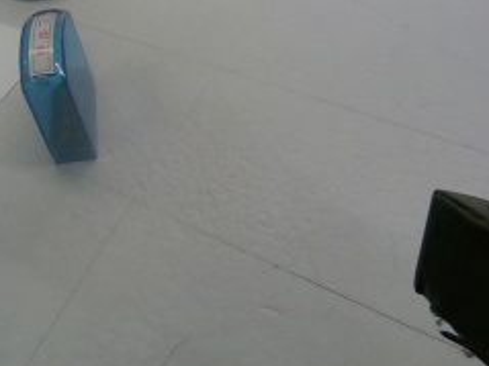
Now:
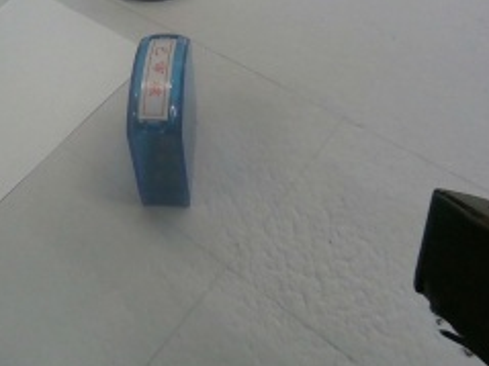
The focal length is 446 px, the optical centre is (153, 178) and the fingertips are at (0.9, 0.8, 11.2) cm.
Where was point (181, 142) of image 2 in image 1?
[70, 94]
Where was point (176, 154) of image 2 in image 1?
[73, 110]
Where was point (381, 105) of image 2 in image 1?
[248, 53]
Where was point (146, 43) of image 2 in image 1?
[31, 19]
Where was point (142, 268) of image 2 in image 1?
[61, 215]
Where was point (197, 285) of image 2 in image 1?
[110, 219]
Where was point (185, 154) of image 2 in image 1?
[79, 108]
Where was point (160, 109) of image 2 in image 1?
[47, 65]
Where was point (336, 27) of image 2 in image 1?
out of view
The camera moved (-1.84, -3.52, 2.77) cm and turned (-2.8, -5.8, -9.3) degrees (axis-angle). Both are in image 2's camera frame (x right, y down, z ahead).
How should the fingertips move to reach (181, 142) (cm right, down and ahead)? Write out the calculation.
In image 1: (70, 94)
Lens distortion: small
Without the rotation = (70, 94) rotated by (2.8, 5.8, 9.3) degrees = (131, 64)
Shift in y = 64 - 142 = -78 px
Pixels from centre = 64 - 178 = -114 px
Depth = (focal length * move down - pixels from centre * move ahead) / shift = (446 * (-3.52) - (-114) * 2.77) / (-78) = (-1569.92 - (-315.78)) / (-78) = -1254.14 / (-78) = 16.1 cm
Right of the camera = (x - centre x) * depth / focal length = (181 - 153) * 16.1 / 446 = 1.0 cm
Down from the camera = (y - centre y) * depth / focal length = (142 - 178) * 16.1 / 446 = -1.3 cm
Offset = (right, down, depth) - fingertips = (1.0, -1.3, 16.1) - (0.9, 0.8, 11.2) = (0.1, -2.1, 4.9) cm
If I closed now, would that point be between the fingertips? no
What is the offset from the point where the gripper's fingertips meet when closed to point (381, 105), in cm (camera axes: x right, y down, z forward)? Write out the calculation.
In image 1: (248, 53)
Lens distortion: small
Without the rotation = (248, 53) rotated by (2.8, 5.8, 9.3) degrees = (320, 47)
Shift in x = 320 - 381 = -61 px
Pixels from centre = 320 - 153 = 167 px
Depth = (focal length * move right - pixels from centre * move ahead) / shift = (446 * (-1.84) - 167 * 2.77) / (-61) = (-820.64 - 462.59) / (-61) = -1283.23 / (-61) = 21.0 cm
Right of the camera = (x - centre x) * depth / focal length = (381 - 153) * 21.0 / 446 = 10.7 cm
Down from the camera = (y - centre y) * depth / focal length = (105 - 178) * 21.0 / 446 = -3.4 cm
Offset = (right, down, depth) - fingertips = (10.7, -3.4, 21.0) - (0.9, 0.8, 11.2) = (9.8, -4.2, 9.8) cm
If I closed now, would that point be between the fingertips? no
